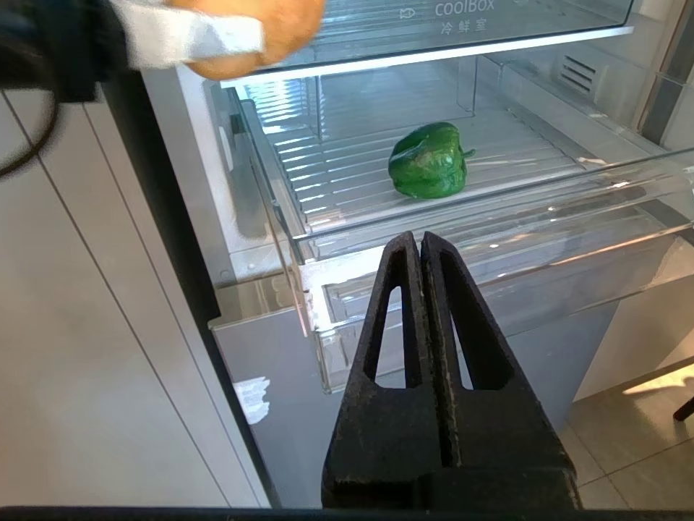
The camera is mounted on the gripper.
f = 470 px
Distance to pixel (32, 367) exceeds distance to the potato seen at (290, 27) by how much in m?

0.317m

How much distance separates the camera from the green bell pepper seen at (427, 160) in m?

0.501m

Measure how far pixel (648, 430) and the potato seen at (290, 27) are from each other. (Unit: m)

1.360m

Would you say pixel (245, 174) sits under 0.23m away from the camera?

no

